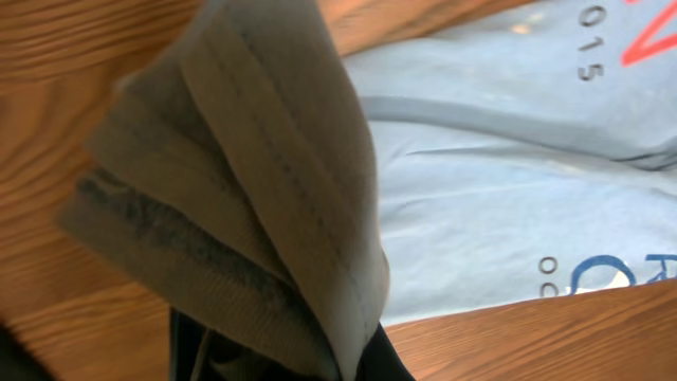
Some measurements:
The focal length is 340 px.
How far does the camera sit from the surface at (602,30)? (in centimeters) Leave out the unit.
19.7

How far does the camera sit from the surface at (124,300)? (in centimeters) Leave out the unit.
22.5

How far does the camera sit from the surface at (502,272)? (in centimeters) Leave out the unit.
25.2

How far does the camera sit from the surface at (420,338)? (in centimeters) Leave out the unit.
27.1

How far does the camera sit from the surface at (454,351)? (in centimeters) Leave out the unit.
28.2

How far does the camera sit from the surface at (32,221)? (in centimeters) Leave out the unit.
19.8

